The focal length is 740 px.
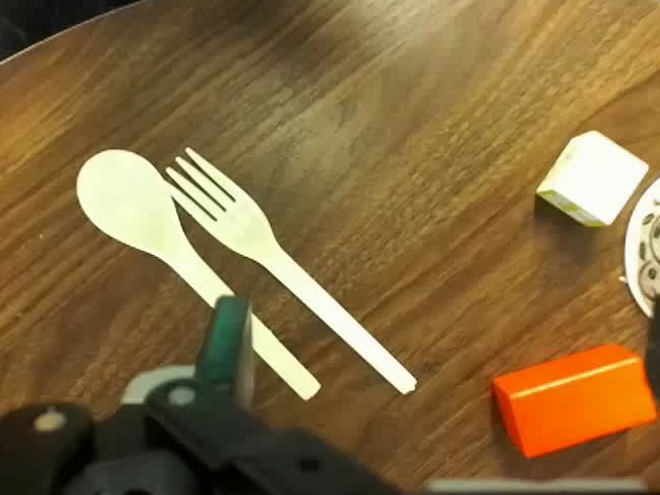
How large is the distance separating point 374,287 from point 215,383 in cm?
22.4

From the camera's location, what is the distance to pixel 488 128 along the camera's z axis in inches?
13.39

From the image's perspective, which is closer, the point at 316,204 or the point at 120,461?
the point at 120,461

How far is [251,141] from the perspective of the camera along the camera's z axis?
0.339m

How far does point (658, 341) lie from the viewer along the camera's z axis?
0.524ft

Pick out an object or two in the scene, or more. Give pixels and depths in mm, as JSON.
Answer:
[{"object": "orange block", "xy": [577, 401], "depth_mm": 325}]

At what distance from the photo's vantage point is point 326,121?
0.339 meters

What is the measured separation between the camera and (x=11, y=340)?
34.5 cm

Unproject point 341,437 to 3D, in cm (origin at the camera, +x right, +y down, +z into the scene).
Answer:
(0.5, 9.0, 35.2)

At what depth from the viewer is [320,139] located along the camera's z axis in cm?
33.9

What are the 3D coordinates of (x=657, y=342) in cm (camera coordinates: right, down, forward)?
(7.0, 2.0, 16.0)

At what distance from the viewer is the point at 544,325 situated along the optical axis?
0.348 metres

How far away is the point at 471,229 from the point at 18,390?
225 millimetres

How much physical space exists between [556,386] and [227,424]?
24.4 centimetres

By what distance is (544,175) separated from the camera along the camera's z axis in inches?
13.48

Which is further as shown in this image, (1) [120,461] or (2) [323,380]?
(2) [323,380]

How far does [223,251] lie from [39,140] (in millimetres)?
98

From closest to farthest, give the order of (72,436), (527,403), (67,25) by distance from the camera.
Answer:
(72,436), (527,403), (67,25)
